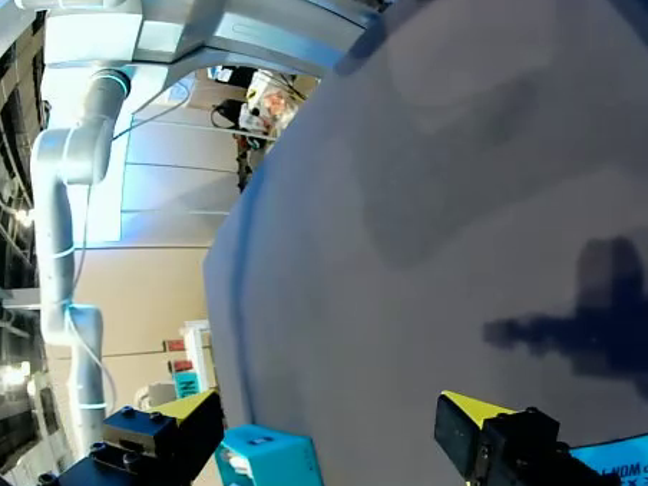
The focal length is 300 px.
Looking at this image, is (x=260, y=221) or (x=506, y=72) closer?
(x=506, y=72)

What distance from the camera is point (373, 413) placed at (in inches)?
15.01

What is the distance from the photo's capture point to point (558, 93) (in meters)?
0.20

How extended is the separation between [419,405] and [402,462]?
0.10 meters

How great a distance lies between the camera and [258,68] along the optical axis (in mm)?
842

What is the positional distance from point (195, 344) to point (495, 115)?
1.92m

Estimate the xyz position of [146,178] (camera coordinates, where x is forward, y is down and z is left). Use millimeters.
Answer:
(2295, -609, 1537)

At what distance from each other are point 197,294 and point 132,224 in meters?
0.79

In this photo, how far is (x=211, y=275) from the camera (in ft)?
3.58

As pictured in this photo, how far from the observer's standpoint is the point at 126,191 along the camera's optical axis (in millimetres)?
2158

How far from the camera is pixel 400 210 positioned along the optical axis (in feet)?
1.22

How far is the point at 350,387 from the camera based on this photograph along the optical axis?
42.7 centimetres

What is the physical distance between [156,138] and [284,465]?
9.418 feet

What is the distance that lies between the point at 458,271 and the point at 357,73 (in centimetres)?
35.6

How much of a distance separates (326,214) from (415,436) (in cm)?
36.2

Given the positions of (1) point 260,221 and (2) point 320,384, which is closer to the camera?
(2) point 320,384

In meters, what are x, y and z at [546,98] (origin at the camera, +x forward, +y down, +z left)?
(0.214, -0.152, -0.215)

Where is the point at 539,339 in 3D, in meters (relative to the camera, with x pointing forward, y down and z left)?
(0.216, 0.081, -0.198)

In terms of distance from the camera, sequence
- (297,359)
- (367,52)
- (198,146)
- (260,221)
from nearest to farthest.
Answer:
(367,52) < (297,359) < (260,221) < (198,146)

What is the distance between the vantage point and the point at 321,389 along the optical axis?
1.599 feet

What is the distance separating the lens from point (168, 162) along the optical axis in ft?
8.05

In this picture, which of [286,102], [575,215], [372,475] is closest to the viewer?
[575,215]

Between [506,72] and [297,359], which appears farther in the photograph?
[297,359]
